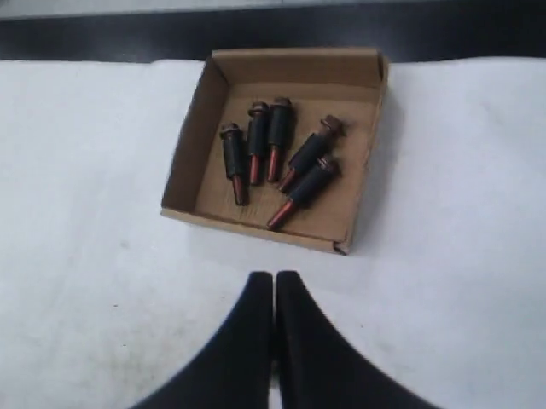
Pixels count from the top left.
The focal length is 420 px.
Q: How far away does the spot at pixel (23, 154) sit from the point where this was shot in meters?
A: About 0.489 m.
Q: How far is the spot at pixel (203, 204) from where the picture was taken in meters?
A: About 0.376 m.
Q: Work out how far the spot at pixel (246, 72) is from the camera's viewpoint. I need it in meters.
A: About 0.380 m.
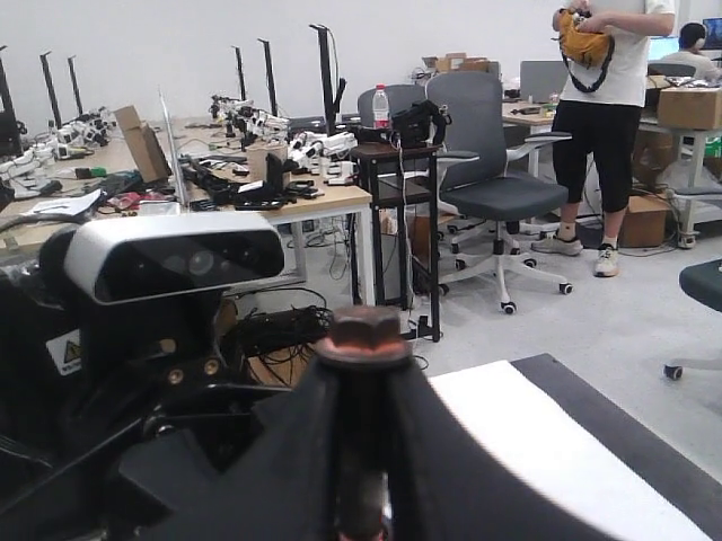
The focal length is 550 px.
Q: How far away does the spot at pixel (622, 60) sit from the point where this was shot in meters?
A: About 2.565 m.
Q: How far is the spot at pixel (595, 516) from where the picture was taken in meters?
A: About 0.569 m.
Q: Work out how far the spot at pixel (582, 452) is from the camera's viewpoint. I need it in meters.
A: About 0.657 m.
